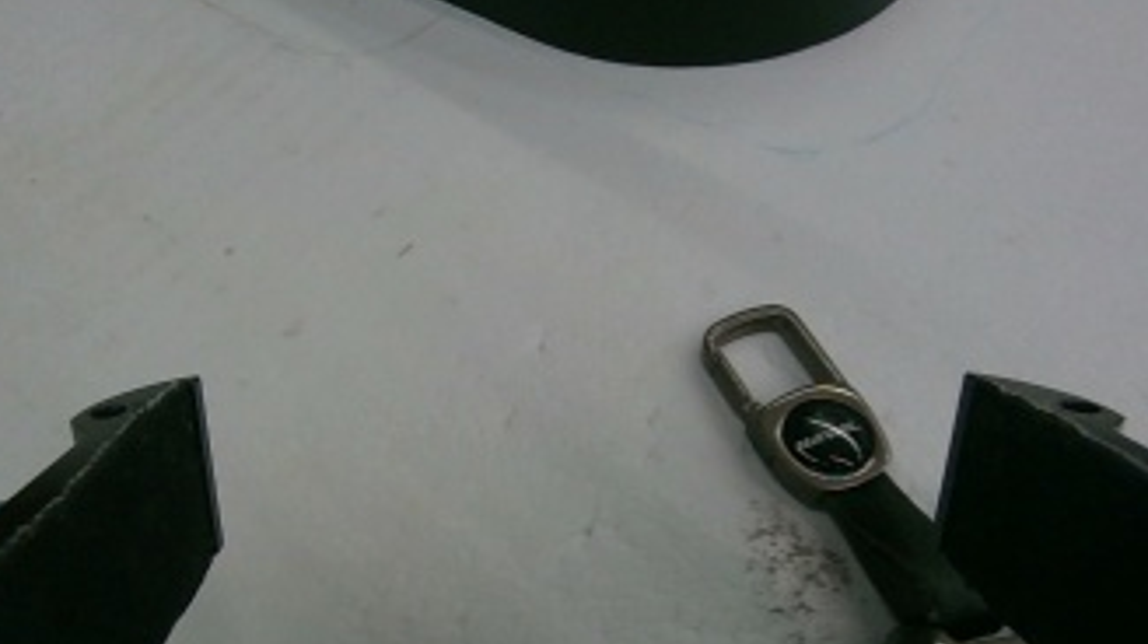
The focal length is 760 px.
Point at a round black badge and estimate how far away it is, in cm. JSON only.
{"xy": [824, 428], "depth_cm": 13.8}
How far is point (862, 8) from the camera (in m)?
0.204
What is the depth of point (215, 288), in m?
0.179
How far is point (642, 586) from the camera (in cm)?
13.4
